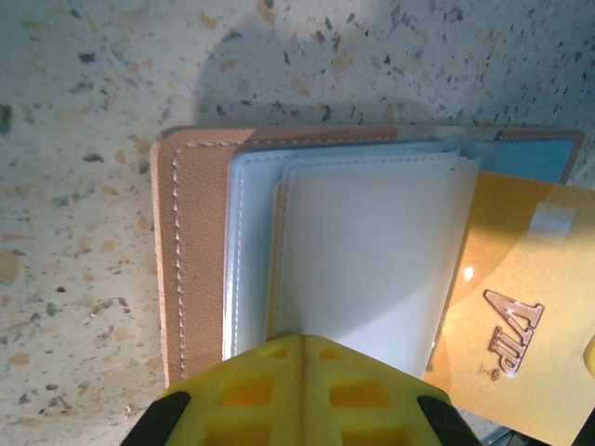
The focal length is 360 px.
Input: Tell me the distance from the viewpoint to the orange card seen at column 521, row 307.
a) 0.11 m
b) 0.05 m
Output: a
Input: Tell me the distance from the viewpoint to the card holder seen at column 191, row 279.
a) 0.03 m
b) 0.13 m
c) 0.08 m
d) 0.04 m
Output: c
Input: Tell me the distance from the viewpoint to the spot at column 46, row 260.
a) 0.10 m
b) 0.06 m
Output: b
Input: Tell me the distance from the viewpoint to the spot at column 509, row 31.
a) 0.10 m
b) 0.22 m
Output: a
